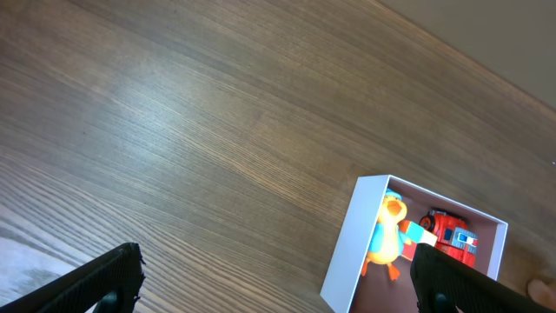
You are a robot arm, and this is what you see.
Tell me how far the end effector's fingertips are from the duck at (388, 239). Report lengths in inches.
12.6 inches.

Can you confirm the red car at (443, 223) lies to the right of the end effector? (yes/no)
Yes.

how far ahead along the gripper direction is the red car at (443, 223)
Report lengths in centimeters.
25.9 centimeters.

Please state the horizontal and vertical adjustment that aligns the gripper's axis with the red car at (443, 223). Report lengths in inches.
Right by 9.6 inches, then down by 7.8 inches.

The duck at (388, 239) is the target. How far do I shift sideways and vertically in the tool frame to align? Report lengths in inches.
Right by 5.8 inches, then down by 7.4 inches.

